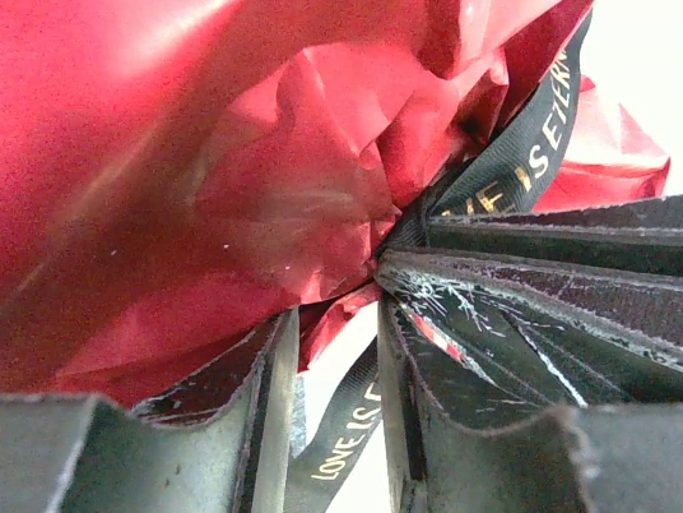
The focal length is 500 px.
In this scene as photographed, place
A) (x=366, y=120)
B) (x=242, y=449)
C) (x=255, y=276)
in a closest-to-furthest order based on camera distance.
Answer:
(x=242, y=449) < (x=366, y=120) < (x=255, y=276)

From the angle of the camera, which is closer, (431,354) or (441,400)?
(441,400)

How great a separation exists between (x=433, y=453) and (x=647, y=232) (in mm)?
65

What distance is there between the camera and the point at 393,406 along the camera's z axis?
112 mm

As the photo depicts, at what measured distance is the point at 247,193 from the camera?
98 millimetres

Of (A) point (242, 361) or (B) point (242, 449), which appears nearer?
(B) point (242, 449)

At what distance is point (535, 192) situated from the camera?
0.440 ft

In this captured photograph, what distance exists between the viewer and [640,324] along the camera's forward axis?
81 millimetres

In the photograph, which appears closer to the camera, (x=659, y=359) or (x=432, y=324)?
(x=659, y=359)

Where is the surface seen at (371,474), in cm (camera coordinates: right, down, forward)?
(1.3, 9.7, 22.4)

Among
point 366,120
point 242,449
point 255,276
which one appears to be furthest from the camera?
point 255,276

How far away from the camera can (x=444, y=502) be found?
0.059 metres

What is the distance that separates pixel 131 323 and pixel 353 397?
8.2 centimetres

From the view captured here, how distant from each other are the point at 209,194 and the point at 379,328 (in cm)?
6.8

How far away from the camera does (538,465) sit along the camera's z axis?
0.039 metres

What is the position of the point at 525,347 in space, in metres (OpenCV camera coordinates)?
(0.039, 0.019, 0.107)

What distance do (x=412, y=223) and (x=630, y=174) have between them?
89 mm

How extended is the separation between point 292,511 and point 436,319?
0.112 m

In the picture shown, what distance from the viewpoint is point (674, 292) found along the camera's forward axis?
82 mm

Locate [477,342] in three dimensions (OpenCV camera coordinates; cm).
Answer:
(3.2, 2.0, 11.8)

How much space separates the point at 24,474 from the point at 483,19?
90 millimetres

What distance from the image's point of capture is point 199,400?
78mm

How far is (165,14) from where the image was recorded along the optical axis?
0.218ft
